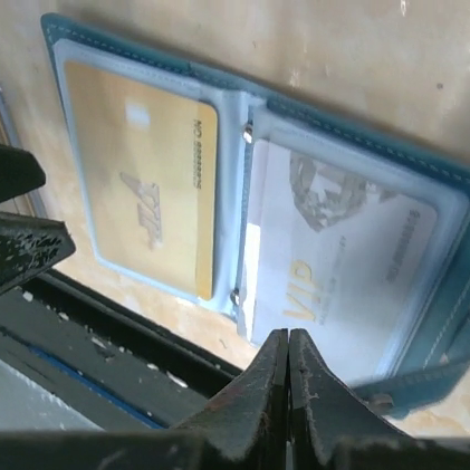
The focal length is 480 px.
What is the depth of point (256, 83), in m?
0.138
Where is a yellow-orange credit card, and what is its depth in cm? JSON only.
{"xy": [146, 128], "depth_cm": 15.5}
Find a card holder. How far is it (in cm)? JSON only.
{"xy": [346, 159], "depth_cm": 12.9}
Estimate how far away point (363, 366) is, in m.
0.166
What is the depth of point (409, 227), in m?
0.131
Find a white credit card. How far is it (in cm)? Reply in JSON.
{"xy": [343, 229], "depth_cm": 14.0}
